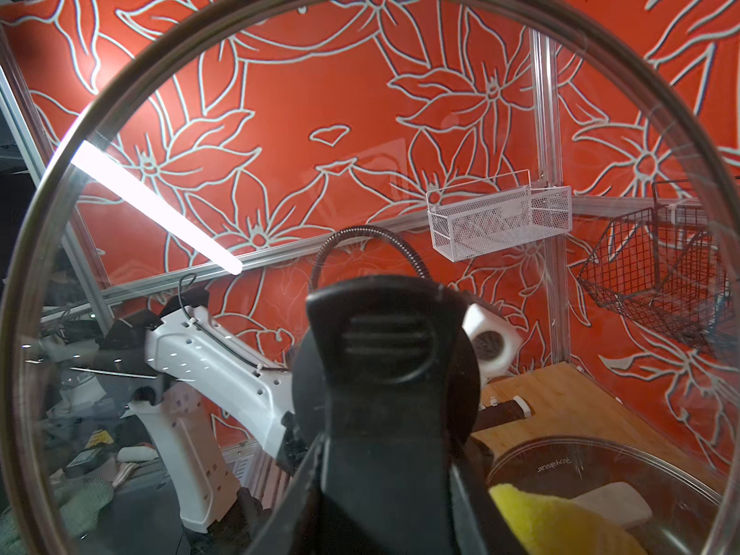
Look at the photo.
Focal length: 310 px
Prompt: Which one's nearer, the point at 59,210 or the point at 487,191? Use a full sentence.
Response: Measured from the camera, the closer of the point at 59,210 and the point at 487,191 is the point at 59,210.

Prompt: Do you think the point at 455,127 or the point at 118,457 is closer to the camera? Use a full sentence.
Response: Depth-wise, of the point at 455,127 and the point at 118,457, the nearer is the point at 455,127.

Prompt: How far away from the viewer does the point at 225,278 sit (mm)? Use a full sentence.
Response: Relative to the camera, the point at 225,278 sits at a depth of 717 millimetres.

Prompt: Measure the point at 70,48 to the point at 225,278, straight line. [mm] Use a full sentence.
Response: Measured in 3D, the distance from the point at 70,48 to the point at 225,278 is 474 millimetres.

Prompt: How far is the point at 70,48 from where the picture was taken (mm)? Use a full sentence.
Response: In this image, the depth of the point at 70,48 is roughly 596 millimetres.

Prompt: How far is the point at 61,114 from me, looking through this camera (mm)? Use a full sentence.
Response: Seen from the camera, the point at 61,114 lies at a depth of 620 millimetres.

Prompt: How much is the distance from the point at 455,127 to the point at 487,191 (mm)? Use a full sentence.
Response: The Euclidean distance from the point at 455,127 to the point at 487,191 measures 156 millimetres.

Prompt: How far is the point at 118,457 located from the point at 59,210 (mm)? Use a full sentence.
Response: distance from the point at 118,457 to the point at 59,210 is roughly 1006 millimetres

